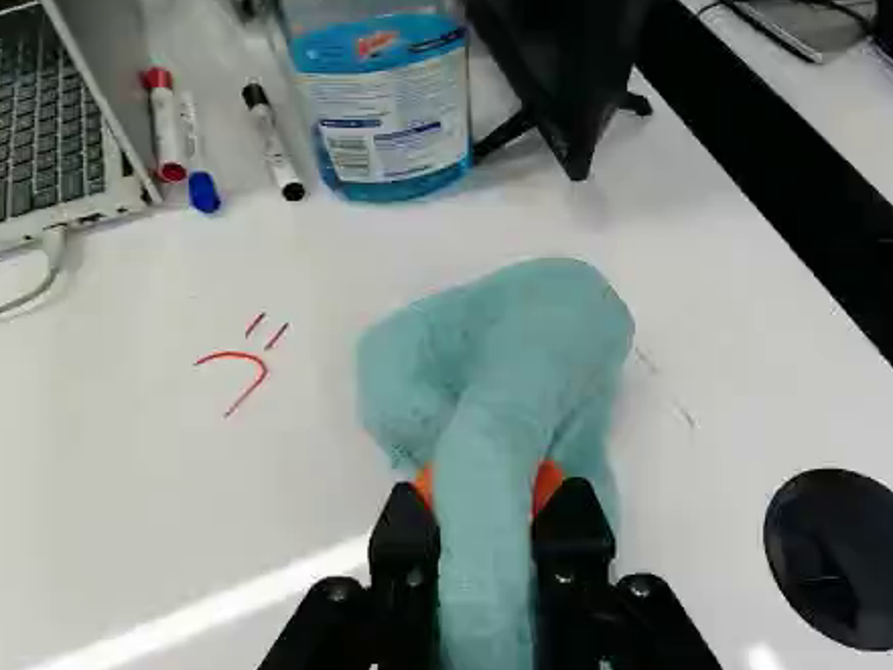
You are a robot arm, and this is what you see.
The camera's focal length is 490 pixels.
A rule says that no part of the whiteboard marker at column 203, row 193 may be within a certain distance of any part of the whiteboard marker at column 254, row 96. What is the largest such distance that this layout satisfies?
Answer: 37 mm
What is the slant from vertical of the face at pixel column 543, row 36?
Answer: 3°
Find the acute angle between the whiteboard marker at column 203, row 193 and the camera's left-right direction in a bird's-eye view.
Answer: 69°
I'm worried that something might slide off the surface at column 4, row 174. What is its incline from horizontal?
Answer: 1°
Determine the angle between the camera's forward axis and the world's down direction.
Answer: 30°
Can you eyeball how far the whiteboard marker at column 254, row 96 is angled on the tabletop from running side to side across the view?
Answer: 69°
